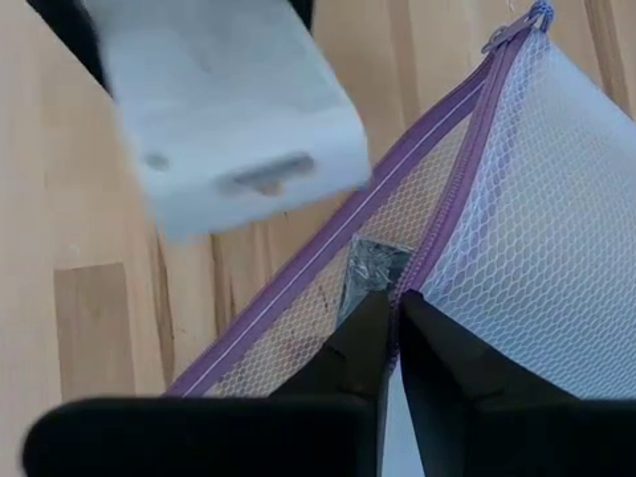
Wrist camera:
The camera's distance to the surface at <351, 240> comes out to 24.4 cm.
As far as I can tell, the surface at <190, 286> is 25.4 cm from the camera.
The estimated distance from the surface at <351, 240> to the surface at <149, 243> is 11.9 cm.
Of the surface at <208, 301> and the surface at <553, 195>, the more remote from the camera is the surface at <208, 301>.
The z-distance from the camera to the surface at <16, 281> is 26.7 cm.
